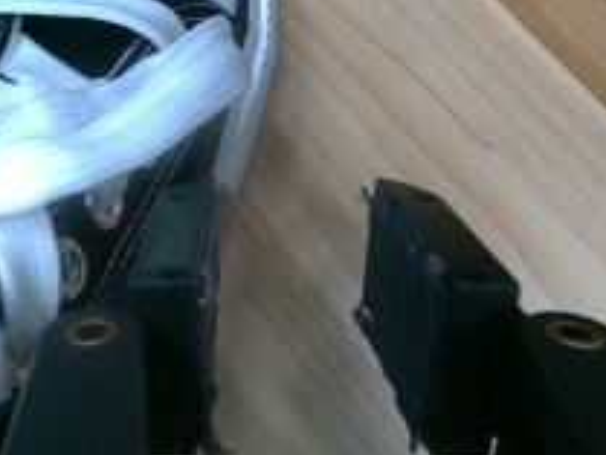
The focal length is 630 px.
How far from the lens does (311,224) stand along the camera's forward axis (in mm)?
172

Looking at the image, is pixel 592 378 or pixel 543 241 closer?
pixel 592 378

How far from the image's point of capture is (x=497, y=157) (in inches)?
7.47

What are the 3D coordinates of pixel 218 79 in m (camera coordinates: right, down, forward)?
(-0.012, -0.022, 0.091)

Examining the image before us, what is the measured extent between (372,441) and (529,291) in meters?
0.06

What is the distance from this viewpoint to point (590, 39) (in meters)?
0.20

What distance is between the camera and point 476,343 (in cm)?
8.0

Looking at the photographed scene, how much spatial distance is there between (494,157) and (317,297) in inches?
2.69

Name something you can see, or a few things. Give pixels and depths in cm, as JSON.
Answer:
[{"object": "black cloth sneaker", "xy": [53, 149], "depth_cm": 8.6}]

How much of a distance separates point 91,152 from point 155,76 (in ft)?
0.05

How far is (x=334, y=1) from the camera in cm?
19.5

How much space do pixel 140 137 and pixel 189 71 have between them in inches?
0.55

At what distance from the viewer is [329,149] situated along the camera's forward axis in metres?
0.18

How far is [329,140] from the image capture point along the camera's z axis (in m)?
0.18

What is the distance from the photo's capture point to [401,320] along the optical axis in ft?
0.30

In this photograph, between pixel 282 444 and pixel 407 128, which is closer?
pixel 282 444

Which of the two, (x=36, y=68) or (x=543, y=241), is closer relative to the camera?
(x=36, y=68)

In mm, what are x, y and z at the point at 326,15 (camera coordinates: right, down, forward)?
(7, -65, 192)
